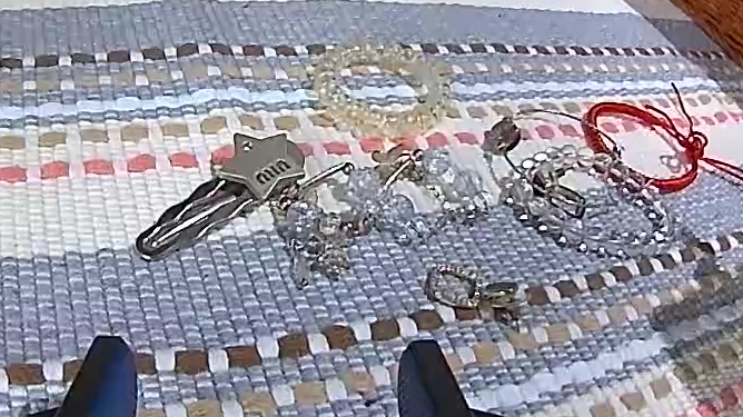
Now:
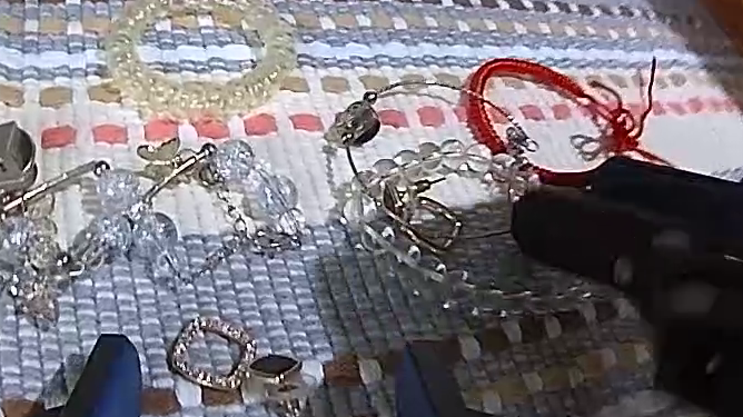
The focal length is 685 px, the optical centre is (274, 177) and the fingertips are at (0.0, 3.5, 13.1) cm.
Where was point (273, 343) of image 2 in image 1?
[490, 278]
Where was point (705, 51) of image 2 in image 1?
[721, 78]
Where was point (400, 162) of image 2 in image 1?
[535, 163]
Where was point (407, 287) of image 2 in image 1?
[560, 243]
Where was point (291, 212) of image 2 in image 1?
[479, 196]
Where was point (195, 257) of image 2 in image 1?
[423, 227]
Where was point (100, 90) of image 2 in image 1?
[318, 118]
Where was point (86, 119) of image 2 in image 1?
[315, 138]
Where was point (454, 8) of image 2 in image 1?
[538, 56]
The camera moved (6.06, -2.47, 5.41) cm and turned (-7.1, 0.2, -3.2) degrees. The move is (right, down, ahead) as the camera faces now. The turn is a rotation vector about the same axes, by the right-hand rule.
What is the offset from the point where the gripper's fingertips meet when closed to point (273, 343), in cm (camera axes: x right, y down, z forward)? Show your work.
Same point in image 1: (490, 278)
Lens distortion: small
Corrected for the turn = (490, 278) rotated by (7.1, -0.2, 3.2) degrees = (481, 204)
Disparity in x = 481 − 273 = 208 px
Pixels from centre = 481 − 274 = 207 px
Depth = (focal length × move right − pixels from centre × move ahead) / disparity = (685 × 6.06 − 207 × 5.41) / 208 = (4151.1 − 1119.87) / 208 = 3031.23 / 208 = 14.6 cm
Right of the camera = (x − centre x) × depth / focal length = (273 − 274) × 14.6 / 685 = 0.0 cm
Down from the camera = (y − centre y) × depth / focal length = (343 − 177) × 14.6 / 685 = 3.5 cm
Offset = (right, down, depth) − fingertips = (0.0, 3.5, 14.6) − (0.0, 3.5, 13.1) = (0.0, 0.0, 1.5) cm
Between the fingers? maybe
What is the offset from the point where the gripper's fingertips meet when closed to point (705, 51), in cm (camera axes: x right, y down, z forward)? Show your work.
Same point in image 1: (721, 78)
Lens distortion: too large to triangulate
Depth by eye ≈ 26.5 cm
Right of the camera ≈ 19.8 cm
Down from the camera ≈ -5.8 cm
Offset = (right, down, depth) − fingertips = (19.8, -5.8, 26.5) − (0.0, 3.5, 13.1) = (19.8, -9.3, 13.4) cm
Between the fingers? no
